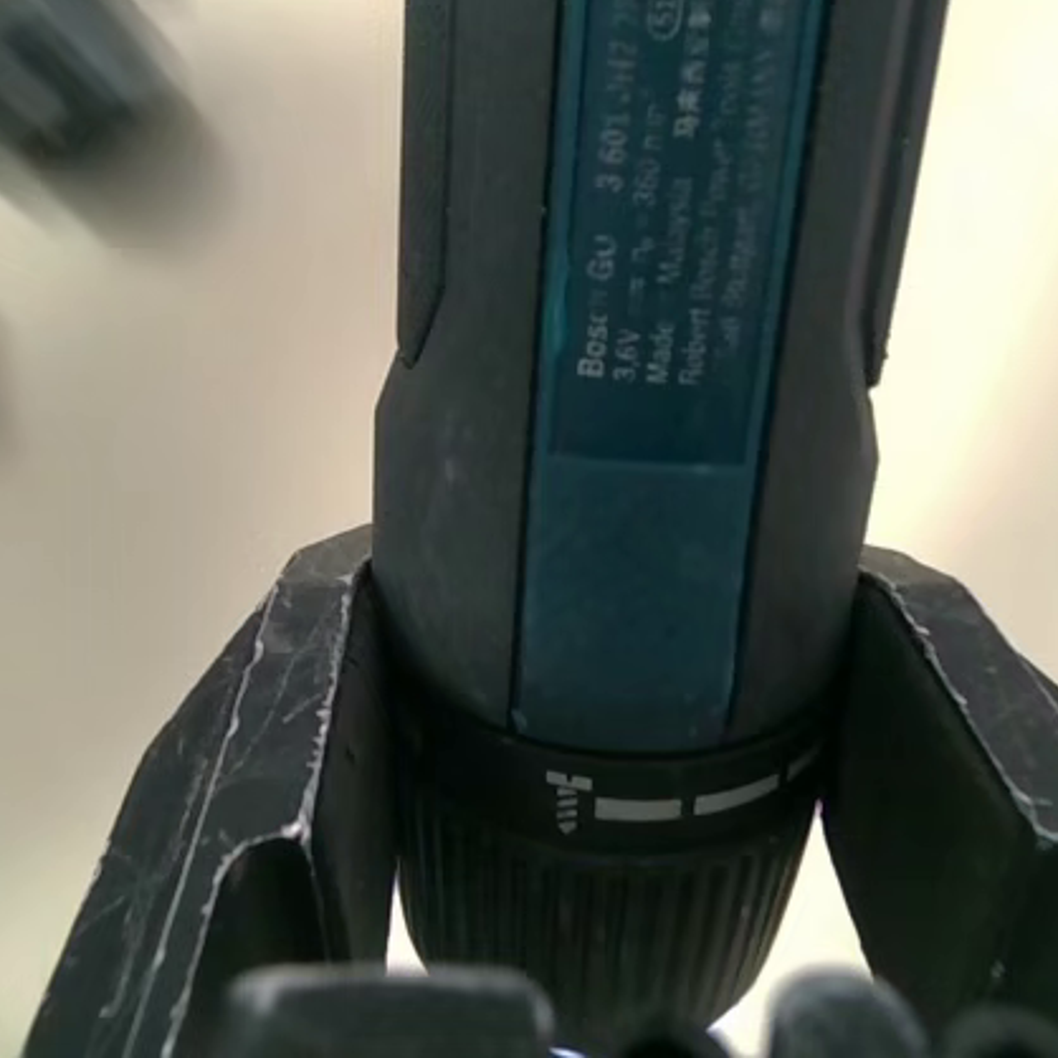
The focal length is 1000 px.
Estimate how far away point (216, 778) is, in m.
0.060
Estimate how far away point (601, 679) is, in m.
0.068
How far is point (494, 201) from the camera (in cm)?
6.2
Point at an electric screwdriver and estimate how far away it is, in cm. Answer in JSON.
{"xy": [669, 44], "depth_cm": 5.7}
